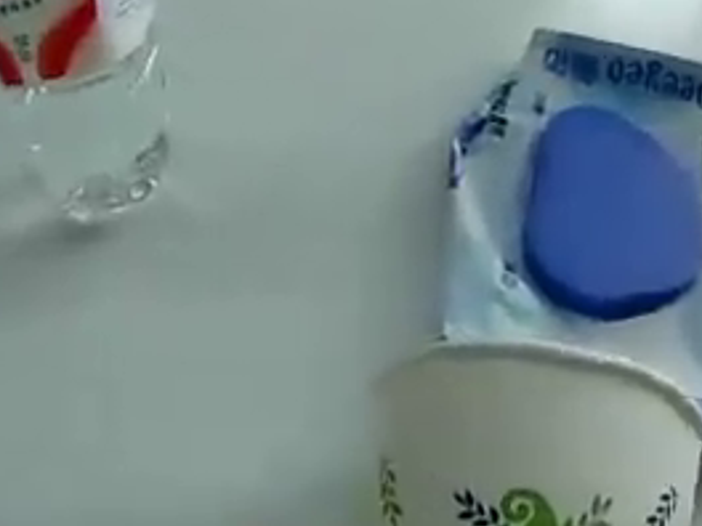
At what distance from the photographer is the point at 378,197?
7.96 inches

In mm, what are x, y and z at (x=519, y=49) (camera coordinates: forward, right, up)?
(278, 84, 117)

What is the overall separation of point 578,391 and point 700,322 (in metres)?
0.112

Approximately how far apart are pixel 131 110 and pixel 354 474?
0.427 ft

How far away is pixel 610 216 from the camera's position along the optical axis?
0.604 feet

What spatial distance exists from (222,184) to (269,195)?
20 millimetres

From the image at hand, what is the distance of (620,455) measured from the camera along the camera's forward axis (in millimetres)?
78

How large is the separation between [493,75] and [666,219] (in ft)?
0.382

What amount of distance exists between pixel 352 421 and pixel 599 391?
81mm

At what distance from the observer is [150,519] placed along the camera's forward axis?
0.132 meters

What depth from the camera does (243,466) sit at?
0.462 feet

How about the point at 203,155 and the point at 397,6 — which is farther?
the point at 397,6

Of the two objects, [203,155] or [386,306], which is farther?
[203,155]

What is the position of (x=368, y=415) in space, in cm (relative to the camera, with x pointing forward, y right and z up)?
(15.0, 0.4, -4.1)

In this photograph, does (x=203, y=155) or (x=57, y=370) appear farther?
(x=203, y=155)

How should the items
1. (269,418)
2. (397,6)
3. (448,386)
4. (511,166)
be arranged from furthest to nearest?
1. (397,6)
2. (511,166)
3. (269,418)
4. (448,386)

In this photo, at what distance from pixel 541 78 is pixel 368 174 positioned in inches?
3.98

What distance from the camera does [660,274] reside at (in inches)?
6.62

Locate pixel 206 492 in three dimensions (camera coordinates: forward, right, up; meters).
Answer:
(0.136, -0.041, -0.057)

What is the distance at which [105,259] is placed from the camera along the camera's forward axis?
7.30 inches

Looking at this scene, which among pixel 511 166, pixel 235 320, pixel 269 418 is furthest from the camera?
pixel 511 166

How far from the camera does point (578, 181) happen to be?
19.5 cm

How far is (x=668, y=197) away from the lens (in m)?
0.192
